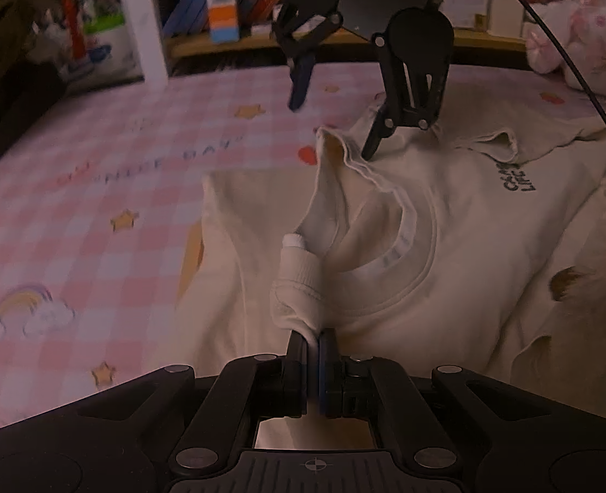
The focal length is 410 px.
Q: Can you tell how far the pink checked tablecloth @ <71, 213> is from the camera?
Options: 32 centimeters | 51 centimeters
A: 32 centimeters
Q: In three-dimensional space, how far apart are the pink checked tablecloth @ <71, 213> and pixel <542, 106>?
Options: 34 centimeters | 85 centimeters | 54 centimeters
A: 54 centimeters
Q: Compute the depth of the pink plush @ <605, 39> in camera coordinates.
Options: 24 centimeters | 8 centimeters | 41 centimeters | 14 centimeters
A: 41 centimeters
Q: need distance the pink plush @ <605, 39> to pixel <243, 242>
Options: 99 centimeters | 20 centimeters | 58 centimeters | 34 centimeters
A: 58 centimeters
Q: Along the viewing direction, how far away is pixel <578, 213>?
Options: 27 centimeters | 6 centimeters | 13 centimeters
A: 27 centimeters
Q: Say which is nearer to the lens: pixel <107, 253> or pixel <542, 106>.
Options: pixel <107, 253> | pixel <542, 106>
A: pixel <107, 253>
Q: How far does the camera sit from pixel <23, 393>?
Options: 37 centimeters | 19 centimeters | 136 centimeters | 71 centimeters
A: 19 centimeters
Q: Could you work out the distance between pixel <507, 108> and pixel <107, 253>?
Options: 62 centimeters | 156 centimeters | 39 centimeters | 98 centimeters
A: 39 centimeters
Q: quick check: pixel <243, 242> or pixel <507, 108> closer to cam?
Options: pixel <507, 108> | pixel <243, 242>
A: pixel <243, 242>
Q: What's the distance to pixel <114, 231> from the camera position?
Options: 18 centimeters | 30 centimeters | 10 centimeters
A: 30 centimeters
